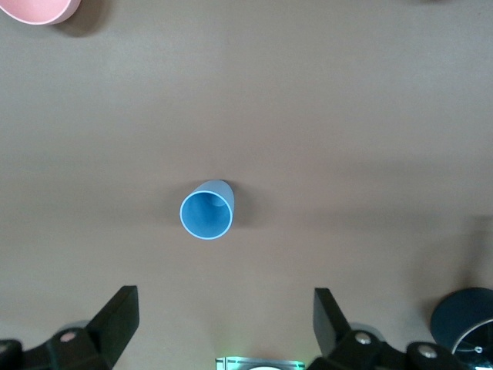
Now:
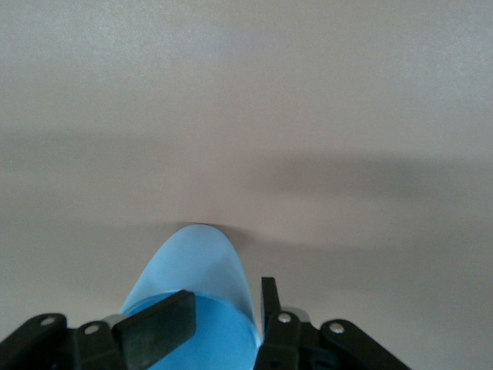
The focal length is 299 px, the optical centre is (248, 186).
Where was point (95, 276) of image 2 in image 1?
[170, 211]
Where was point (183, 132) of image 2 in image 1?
[209, 140]
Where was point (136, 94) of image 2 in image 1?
[188, 125]
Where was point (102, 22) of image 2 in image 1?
[173, 97]
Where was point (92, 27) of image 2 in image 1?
[169, 99]
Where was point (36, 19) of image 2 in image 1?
[146, 98]
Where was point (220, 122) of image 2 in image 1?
[225, 135]
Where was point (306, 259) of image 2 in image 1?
[269, 194]
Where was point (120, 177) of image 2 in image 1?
[182, 162]
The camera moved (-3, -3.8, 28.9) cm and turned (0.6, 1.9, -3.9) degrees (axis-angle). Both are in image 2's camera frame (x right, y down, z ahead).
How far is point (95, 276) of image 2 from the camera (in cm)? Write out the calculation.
In image 1: (170, 211)
Lens distortion: small
Without the rotation = (170, 211) rotated by (-0.6, -1.9, 3.9) degrees = (158, 209)
Parallax in y = 209 - 276 = -67 px
Pixels from centre = 209 - 186 = 23 px
Depth = (focal length * move down - pixels from centre * move ahead) / parallax = (299 * (-3.8) - 23 * 28.9) / (-67) = (-1136.2 - 664.7) / (-67) = -1800.9 / (-67) = 26.9 cm
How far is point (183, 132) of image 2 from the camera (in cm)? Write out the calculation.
In image 1: (209, 140)
Lens distortion: small
Without the rotation = (209, 140) rotated by (-0.6, -1.9, 3.9) degrees = (202, 140)
Parallax in x = 202 - 183 = 19 px
Pixels from centre = 202 - 248 = -46 px
Depth = (focal length * move right - pixels from centre * move ahead) / parallax = (299 * (-3) - (-46) * 28.9) / 19 = (-897 - (-1329.4)) / 19 = 432.4 / 19 = 22.8 cm
